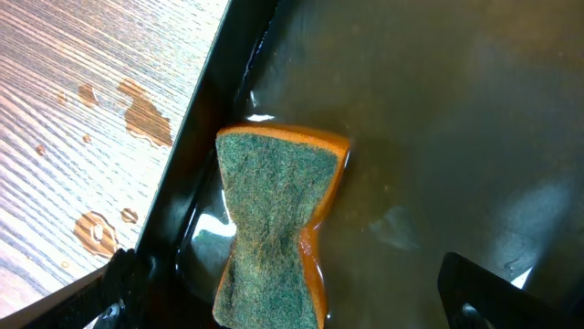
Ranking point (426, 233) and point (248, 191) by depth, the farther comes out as point (426, 233).
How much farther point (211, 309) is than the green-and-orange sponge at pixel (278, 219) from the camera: 38 mm.
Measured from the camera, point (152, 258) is 142 mm away.
